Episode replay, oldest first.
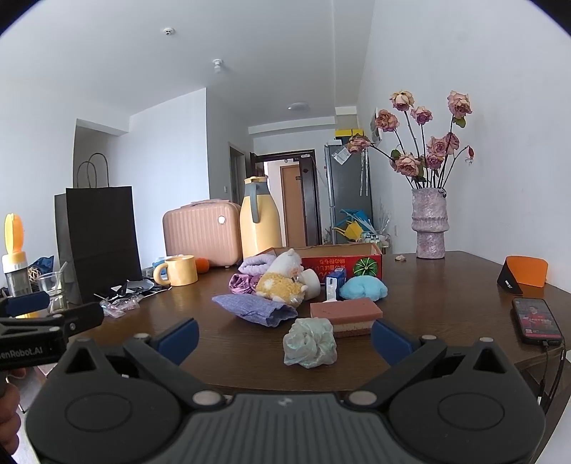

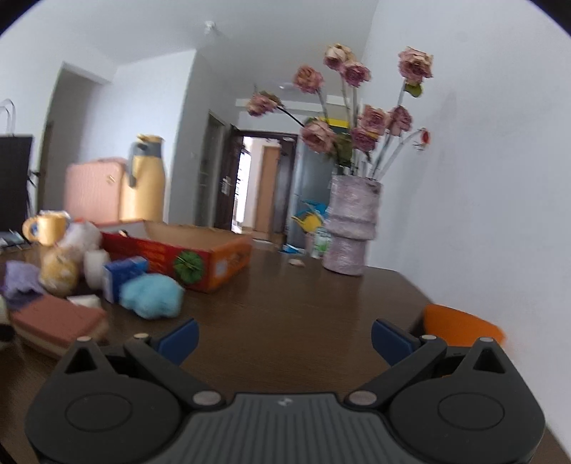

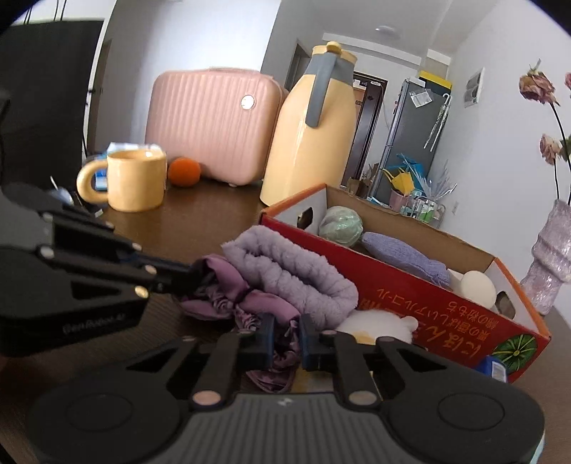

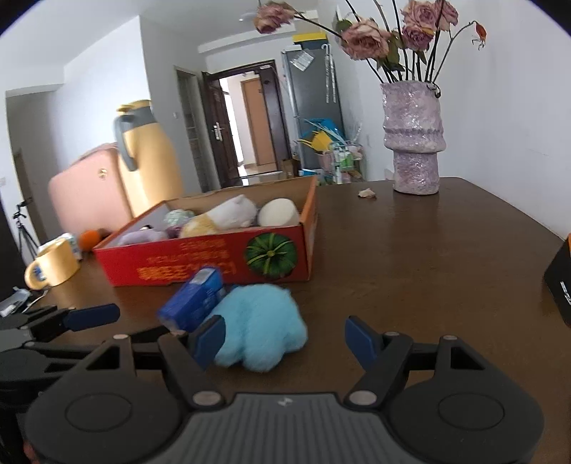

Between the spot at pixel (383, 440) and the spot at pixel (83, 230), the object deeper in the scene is the spot at pixel (83, 230).
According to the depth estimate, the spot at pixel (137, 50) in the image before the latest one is 240 cm from the camera.
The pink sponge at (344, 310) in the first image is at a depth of 38 cm.
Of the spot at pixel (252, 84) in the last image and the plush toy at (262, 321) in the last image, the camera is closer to the plush toy at (262, 321) in the last image.
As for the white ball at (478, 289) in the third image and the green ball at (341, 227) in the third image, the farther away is the green ball.
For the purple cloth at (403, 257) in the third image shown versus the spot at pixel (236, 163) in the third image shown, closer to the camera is the purple cloth at (403, 257) in the third image shown.
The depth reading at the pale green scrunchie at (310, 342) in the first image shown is 28 cm.
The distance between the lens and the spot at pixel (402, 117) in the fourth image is 43 cm.
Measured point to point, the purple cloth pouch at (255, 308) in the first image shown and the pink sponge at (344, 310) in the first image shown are 14 cm apart.
